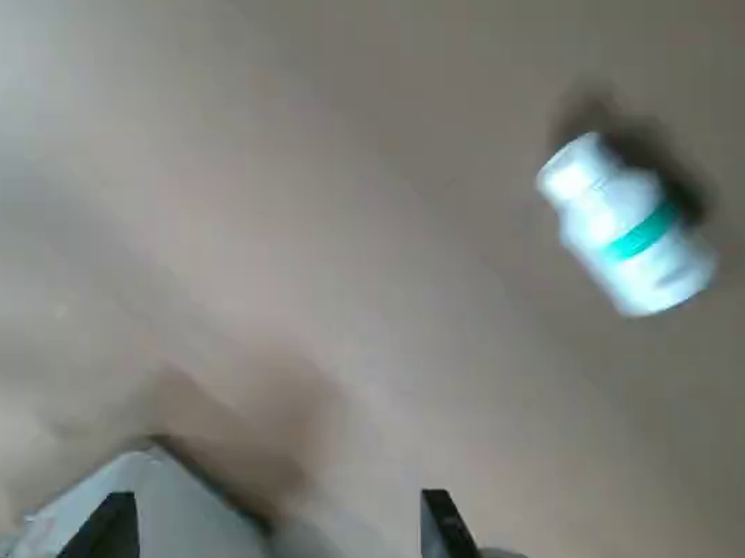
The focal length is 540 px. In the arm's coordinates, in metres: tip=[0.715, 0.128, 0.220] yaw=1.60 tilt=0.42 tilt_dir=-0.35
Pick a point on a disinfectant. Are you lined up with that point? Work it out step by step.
Disinfectant: at (627, 240)
Spot straight below the gripper: (355, 238)
Gap right in the picture: about 0.144 m
Gap up in the picture: about 0.021 m
Picture right, in the arm's axes = (cos(yaw), sin(yaw)) = (cos(1.60), sin(1.60)) = (-0.029, 1.000)
Picture up, in the arm's axes = (-sin(yaw), cos(yaw)) = (-1.000, -0.029)
Move = gap right * picture right + gap up * picture up = 0.144 * (-0.029, 1.000) + 0.021 * (-1.000, -0.029) = (-0.025, 0.143) m
New position = tip + move = (0.715, 0.128) + (-0.025, 0.143) = (0.690, 0.271) m
Length of the move = sqrt((-0.025)^2 + 0.143^2) = 0.145 m
Lined up (within 0.02 m)? 0.145 >= 0.02, so no
